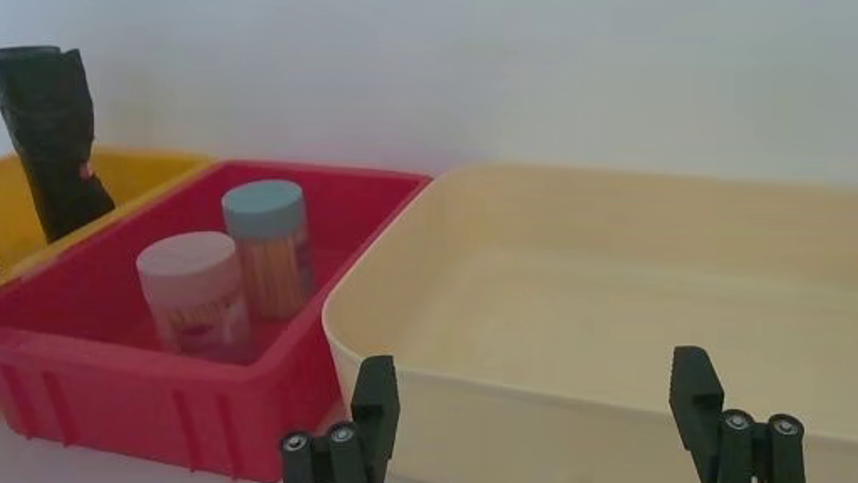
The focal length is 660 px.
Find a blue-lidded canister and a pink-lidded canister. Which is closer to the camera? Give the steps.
Blue-lidded canister: at (262, 210), depth ≈ 40.1 cm
Pink-lidded canister: at (188, 272), depth ≈ 33.4 cm
Depths: 33.4 < 40.1
Answer: pink-lidded canister
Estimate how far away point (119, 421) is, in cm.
31.9
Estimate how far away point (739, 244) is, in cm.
46.9
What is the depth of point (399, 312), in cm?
40.5
